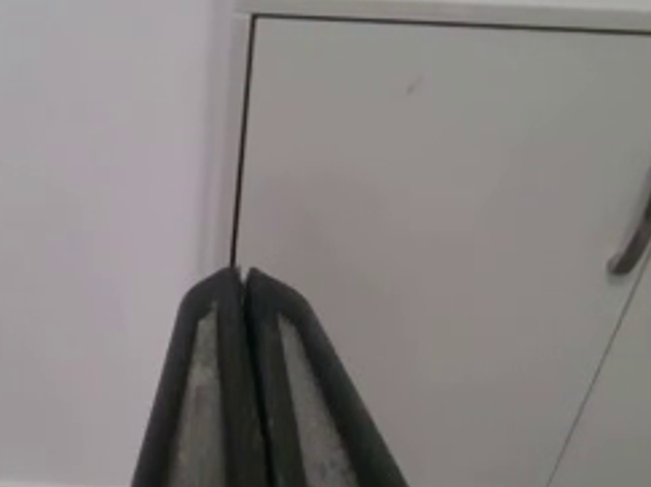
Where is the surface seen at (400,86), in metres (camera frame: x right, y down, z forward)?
(0.033, -0.073, 0.441)

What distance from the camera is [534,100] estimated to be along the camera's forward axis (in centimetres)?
45.6

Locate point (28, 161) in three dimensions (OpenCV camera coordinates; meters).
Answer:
(-0.250, -0.070, 0.725)

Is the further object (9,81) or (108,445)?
(108,445)

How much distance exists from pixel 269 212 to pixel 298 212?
0.051ft

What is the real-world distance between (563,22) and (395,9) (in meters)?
0.078

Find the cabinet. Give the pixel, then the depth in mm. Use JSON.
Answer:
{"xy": [523, 327], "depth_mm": 537}

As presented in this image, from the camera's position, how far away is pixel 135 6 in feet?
2.199

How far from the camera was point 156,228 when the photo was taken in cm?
77.4

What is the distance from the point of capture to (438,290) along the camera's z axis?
0.512 m

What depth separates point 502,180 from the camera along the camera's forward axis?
47.9 cm

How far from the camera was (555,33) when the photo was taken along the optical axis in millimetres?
439

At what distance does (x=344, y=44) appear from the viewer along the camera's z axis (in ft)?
1.394

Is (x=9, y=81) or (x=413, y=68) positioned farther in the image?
(x=9, y=81)

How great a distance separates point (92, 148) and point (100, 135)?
0.55 inches

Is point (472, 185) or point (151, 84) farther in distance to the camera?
point (151, 84)

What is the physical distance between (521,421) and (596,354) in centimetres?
6.4

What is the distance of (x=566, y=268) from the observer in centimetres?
51.7
